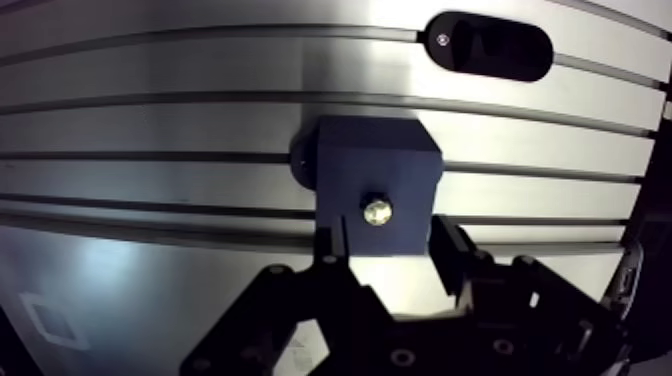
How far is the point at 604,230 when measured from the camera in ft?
1.051

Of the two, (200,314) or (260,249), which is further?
(200,314)

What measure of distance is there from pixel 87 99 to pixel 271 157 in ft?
0.572

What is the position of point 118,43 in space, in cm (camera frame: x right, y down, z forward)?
(-16.4, -12.0, 26.2)

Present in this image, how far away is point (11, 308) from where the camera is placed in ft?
1.302

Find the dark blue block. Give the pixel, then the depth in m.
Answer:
(375, 159), 0.224 m

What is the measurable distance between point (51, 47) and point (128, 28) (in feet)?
0.292

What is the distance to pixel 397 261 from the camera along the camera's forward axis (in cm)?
33.2

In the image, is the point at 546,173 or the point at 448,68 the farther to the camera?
the point at 546,173

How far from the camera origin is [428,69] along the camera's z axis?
0.263 metres

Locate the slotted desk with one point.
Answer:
[150, 130]

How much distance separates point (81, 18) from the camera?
24.6 cm

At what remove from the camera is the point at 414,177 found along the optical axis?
22.8 centimetres

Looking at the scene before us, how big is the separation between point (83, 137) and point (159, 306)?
7.44 inches

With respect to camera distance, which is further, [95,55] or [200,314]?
[200,314]

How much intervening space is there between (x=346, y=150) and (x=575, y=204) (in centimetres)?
24.6

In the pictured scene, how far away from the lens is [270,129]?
0.289m

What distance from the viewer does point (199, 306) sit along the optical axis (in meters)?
0.363

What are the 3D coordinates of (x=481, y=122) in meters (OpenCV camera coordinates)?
(0.125, -0.055, 0.279)
